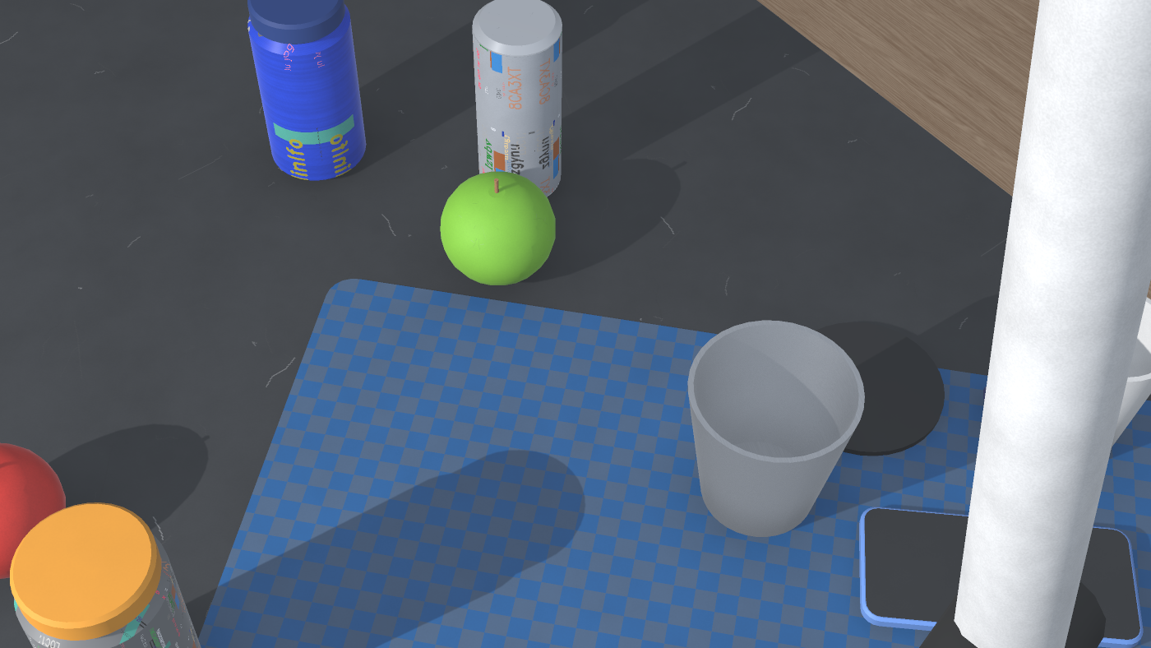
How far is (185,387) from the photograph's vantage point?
92.9 centimetres

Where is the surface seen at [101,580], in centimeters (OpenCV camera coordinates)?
(-20.9, 11.3, 70.1)

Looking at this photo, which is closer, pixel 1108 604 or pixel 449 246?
pixel 1108 604

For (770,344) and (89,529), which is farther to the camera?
(770,344)

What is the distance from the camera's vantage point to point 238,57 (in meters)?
1.108

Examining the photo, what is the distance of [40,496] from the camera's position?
81.9cm

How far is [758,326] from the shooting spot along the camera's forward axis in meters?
0.844

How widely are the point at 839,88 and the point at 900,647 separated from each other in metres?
0.425

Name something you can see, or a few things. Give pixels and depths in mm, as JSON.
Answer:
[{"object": "jar", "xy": [98, 583], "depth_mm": 700}]

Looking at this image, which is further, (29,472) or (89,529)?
(29,472)

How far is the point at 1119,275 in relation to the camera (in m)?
0.469

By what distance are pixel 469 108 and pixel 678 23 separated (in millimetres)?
172

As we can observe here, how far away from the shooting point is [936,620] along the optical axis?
831 millimetres

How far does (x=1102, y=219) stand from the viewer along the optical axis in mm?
452

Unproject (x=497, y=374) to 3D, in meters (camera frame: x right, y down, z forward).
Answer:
(-0.046, 0.030, 0.937)

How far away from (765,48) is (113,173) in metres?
0.453

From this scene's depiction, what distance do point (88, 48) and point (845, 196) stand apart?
0.533 meters

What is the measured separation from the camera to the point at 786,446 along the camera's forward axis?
900mm
